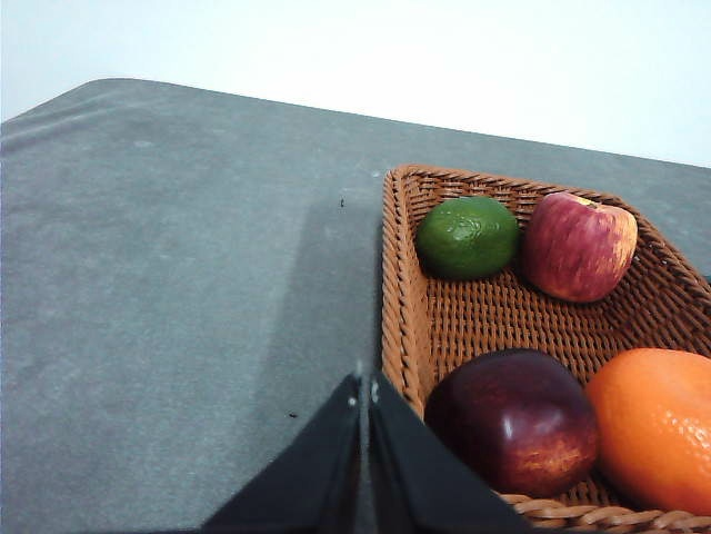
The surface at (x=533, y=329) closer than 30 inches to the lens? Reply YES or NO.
YES

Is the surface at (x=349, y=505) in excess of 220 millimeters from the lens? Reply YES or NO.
NO

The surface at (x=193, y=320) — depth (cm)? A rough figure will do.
About 31 centimeters.

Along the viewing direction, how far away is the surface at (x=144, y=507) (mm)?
Roughly 208 millimeters from the viewpoint.

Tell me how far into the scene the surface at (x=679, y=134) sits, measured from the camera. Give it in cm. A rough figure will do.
About 71 centimeters from the camera.

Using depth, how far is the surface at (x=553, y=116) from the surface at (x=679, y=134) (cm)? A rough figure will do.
Just about 18 centimeters.

